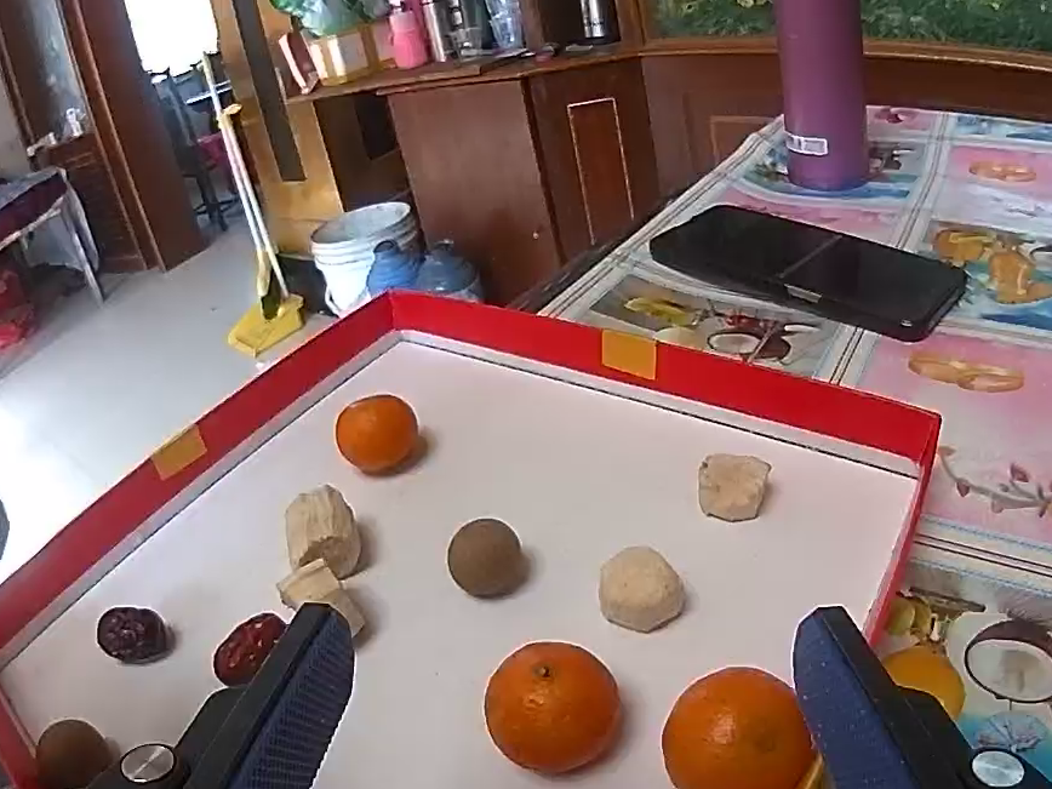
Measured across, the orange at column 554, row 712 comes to 3 centimeters.
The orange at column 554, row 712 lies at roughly 16 centimeters from the camera.
